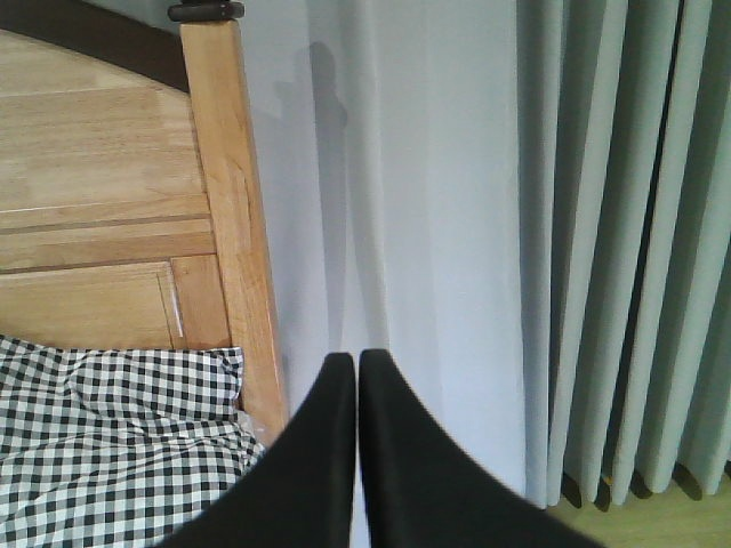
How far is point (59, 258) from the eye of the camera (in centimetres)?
75.9

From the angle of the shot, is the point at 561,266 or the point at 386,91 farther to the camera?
the point at 561,266

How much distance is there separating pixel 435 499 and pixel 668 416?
130.4 centimetres

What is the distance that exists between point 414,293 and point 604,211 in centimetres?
40.7

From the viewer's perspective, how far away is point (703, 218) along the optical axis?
1.010m

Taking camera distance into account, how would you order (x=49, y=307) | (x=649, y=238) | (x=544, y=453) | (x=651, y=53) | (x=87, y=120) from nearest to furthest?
(x=87, y=120) < (x=49, y=307) < (x=651, y=53) < (x=649, y=238) < (x=544, y=453)

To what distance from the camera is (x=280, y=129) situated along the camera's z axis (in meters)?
0.848

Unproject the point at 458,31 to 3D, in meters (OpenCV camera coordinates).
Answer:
(0.147, -0.306, 0.802)

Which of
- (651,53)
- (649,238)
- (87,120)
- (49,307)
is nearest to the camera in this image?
(87,120)

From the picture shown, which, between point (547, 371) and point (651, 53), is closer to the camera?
point (651, 53)

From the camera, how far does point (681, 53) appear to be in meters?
0.884

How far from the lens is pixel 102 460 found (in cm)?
65.1

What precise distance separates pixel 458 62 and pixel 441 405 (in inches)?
21.69

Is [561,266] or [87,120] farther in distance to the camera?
[561,266]

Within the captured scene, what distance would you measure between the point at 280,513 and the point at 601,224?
42.59 inches

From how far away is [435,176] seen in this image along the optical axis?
859 mm

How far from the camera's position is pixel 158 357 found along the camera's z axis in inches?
31.09

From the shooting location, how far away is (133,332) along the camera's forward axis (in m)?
0.804

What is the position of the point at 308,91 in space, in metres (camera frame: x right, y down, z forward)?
(-0.066, -0.231, 0.832)

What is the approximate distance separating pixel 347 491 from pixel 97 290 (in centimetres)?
78.8

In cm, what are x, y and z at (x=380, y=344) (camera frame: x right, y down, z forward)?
(4.3, 15.0, 89.1)

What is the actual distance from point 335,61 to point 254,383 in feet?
1.582

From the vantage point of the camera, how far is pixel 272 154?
85.8cm
